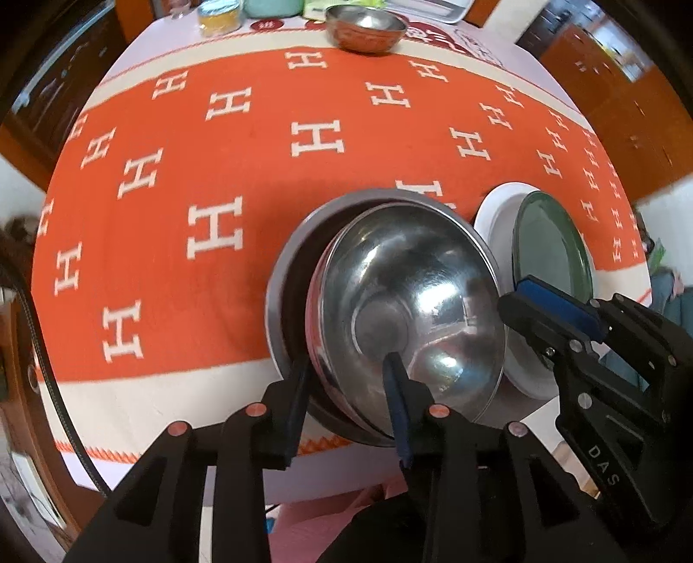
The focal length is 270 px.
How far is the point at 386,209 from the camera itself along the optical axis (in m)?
0.128

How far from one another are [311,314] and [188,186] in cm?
17.0

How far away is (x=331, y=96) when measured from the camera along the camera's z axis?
0.224m

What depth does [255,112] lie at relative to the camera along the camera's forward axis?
20.6cm

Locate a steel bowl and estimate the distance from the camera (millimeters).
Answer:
(412,312), 161 millimeters

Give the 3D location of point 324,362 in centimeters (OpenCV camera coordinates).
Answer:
(-0.9, 2.9, 11.0)

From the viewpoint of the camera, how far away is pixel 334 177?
0.675ft

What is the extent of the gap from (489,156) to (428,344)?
24.1 cm

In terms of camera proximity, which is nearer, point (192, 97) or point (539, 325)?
point (539, 325)

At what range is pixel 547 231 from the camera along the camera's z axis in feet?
0.658

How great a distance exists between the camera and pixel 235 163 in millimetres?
193

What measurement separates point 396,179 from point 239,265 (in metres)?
0.149

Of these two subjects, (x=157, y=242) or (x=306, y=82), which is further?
(x=306, y=82)

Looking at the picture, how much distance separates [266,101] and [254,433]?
28.1 centimetres

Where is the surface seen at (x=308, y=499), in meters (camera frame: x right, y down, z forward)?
(-0.029, 0.160, 0.161)

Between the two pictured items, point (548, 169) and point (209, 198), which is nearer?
point (209, 198)

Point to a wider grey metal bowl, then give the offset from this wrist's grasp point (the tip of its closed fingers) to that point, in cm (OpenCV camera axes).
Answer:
(295, 251), offset (-2.6, -5.7, 0.7)

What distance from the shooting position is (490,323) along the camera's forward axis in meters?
0.153

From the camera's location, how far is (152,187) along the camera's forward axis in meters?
0.177
